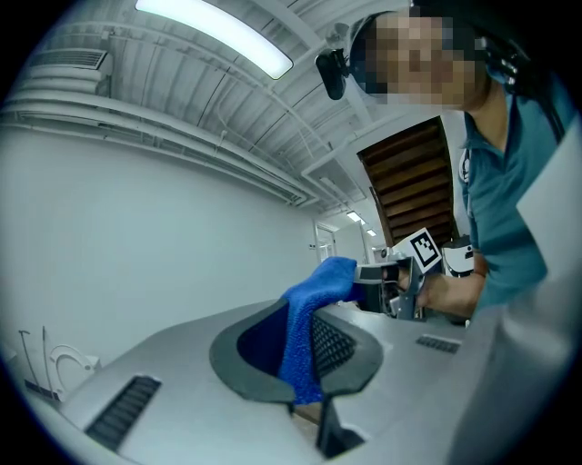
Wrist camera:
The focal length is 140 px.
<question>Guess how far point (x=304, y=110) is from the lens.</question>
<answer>Approximately 1.11 metres</answer>
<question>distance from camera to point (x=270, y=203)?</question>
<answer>Approximately 1.93 metres</answer>
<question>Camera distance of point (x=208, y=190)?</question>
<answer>Approximately 1.35 metres</answer>
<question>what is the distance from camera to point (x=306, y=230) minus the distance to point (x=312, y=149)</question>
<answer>Approximately 0.80 metres</answer>
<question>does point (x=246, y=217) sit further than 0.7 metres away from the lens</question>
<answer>Yes</answer>
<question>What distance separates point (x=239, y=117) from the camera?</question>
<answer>Approximately 1.12 metres</answer>
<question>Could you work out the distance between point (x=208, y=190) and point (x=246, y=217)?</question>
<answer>Approximately 0.54 metres</answer>
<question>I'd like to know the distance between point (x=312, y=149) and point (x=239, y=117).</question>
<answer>Approximately 0.92 metres</answer>
